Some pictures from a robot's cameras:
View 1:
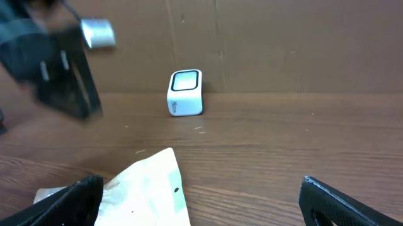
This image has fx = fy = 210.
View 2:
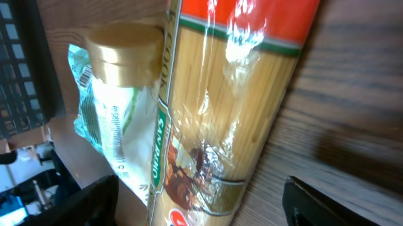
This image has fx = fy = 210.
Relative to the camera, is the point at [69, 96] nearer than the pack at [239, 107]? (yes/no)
no
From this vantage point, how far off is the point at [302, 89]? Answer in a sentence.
It's roughly 10.2 centimetres from the lens.
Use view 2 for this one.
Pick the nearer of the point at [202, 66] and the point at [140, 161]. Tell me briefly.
The point at [202, 66], by the look of it.
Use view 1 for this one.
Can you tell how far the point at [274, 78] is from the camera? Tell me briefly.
Roughly 58.2 centimetres from the viewpoint.
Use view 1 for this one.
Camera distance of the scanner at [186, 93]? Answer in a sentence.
It's 51.8 centimetres away.
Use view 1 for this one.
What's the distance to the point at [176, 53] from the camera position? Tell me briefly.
64.6 centimetres or so.
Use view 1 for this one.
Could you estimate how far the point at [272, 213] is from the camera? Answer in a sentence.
It's about 26.4 centimetres away.
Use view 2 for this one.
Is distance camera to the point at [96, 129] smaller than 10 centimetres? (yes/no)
no
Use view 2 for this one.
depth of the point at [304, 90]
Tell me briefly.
Close to 10.2 centimetres.
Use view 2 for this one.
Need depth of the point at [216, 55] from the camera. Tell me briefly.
9.8 centimetres from the camera.
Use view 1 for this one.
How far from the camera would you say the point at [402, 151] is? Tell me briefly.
Depth: 33.0 centimetres.
